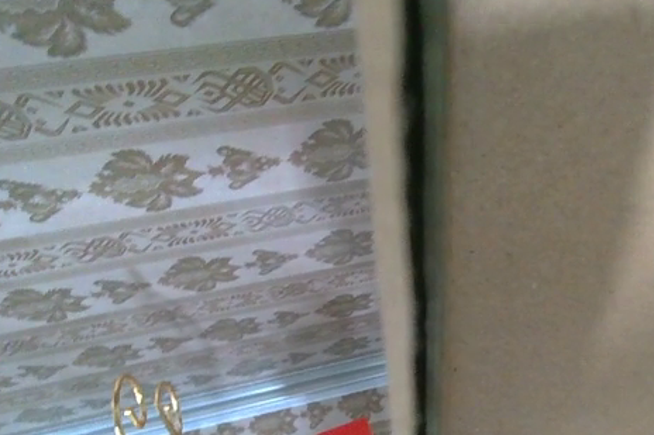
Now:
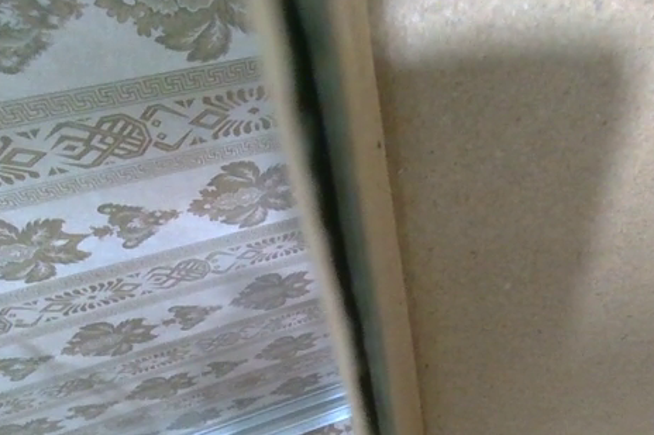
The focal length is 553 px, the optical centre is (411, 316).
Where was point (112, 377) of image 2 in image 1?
[192, 313]
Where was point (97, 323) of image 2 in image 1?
[193, 257]
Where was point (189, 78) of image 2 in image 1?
[313, 41]
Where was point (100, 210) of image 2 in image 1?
[219, 151]
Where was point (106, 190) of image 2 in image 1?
[227, 134]
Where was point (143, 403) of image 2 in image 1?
[212, 343]
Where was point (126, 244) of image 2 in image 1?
[232, 185]
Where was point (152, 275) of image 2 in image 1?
[247, 217]
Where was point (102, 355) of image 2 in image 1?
[189, 289]
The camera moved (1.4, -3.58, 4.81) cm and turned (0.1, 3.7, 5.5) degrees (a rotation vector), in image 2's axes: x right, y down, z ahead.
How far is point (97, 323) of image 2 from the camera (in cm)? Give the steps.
In image 1: (193, 257)
Lens distortion: small
Corrected for the turn = (193, 257) rotated by (-0.1, -3.7, -5.5) degrees = (146, 280)
Disparity in x = 146 − 97 = 49 px
Pixels from centre = 146 − 411 = -265 px
Depth = (focal length × move right − pixels from centre × move ahead) / disparity = (553 × 1.4 − (-265) × 4.81) / 49 = (774.2 − (-1274.65)) / 49 = 2048.85 / 49 = 41.8 cm
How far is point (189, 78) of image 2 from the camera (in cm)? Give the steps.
In image 1: (313, 41)
Lens distortion: small
Corrected for the turn = (313, 41) rotated by (-0.1, -3.7, -5.5) degrees = (249, 51)
Disparity in x = 249 − 189 = 60 px
Pixels from centre = 249 − 411 = -162 px
Depth = (focal length × move right − pixels from centre × move ahead) / disparity = (553 × 1.4 − (-162) × 4.81) / 60 = (774.2 − (-779.22)) / 60 = 1553.42 / 60 = 25.9 cm
